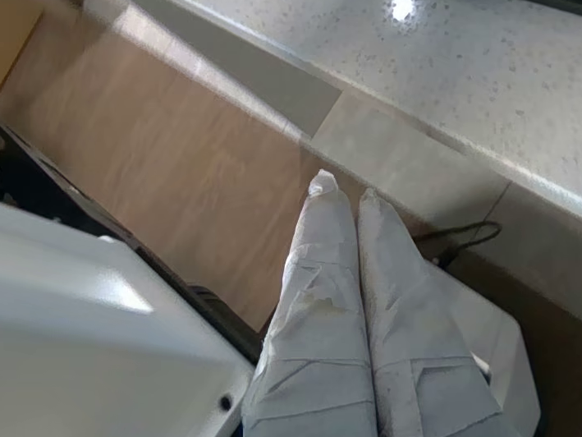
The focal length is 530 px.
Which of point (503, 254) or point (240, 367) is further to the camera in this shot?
point (503, 254)

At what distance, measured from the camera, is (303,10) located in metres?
0.40

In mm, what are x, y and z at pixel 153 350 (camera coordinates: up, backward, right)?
(-73, -289, -76)

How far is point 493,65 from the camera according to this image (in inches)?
12.33

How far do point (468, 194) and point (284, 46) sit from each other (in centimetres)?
90.1

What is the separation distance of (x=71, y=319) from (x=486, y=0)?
30.1 centimetres

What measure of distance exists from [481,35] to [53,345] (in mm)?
293

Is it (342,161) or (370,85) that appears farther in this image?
(342,161)

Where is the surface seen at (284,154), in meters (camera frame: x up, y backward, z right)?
(0.181, -1.506, -0.018)

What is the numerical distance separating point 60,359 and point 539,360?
103.6cm

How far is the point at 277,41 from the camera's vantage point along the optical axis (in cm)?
40.6

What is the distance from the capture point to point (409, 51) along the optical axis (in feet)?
1.13

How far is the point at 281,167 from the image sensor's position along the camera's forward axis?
4.918ft

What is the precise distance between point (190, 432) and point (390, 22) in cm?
30.1

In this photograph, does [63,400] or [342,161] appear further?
[342,161]

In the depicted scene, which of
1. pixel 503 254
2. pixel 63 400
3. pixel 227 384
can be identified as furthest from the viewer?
pixel 503 254

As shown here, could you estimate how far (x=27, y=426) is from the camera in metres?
0.25

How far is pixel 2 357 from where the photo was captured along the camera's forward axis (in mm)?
225

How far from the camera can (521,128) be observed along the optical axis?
11.64 inches

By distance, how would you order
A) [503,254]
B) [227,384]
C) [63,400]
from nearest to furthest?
[63,400]
[227,384]
[503,254]

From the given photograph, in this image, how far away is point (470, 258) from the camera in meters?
1.17

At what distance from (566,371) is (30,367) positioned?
3.470 ft

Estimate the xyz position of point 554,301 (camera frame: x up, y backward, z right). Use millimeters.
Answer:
(-172, -1055, 545)
